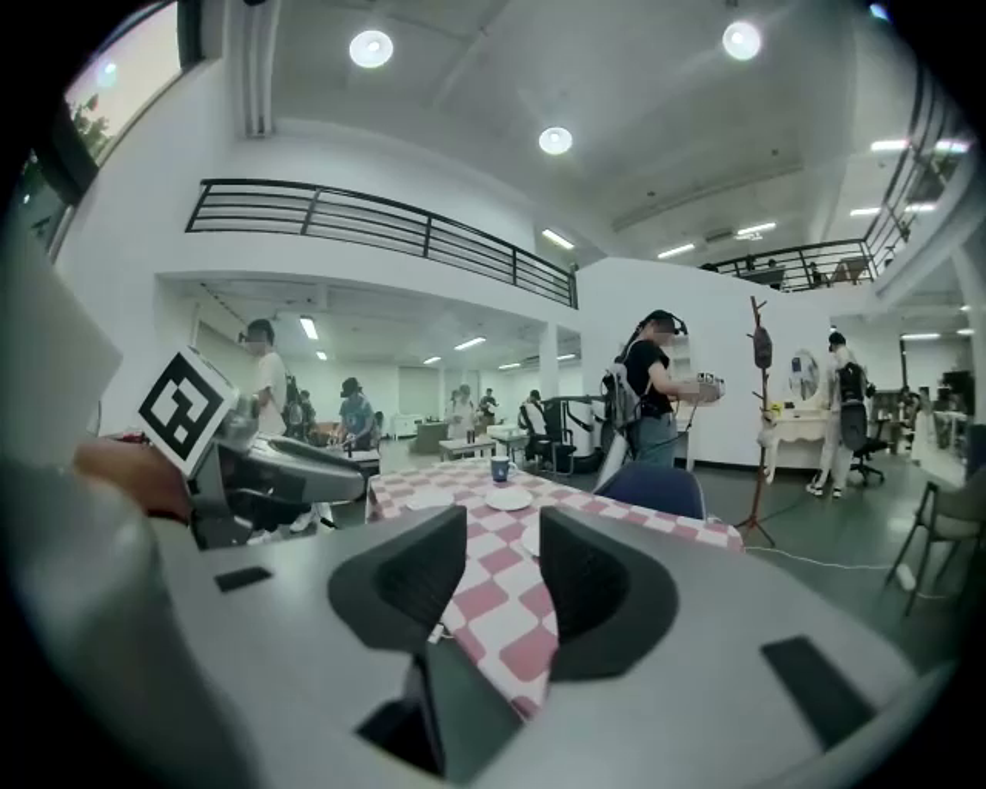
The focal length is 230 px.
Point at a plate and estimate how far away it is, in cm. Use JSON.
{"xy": [506, 500], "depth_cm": 71.1}
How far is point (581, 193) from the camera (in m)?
3.83
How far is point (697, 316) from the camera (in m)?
2.62
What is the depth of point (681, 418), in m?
2.73
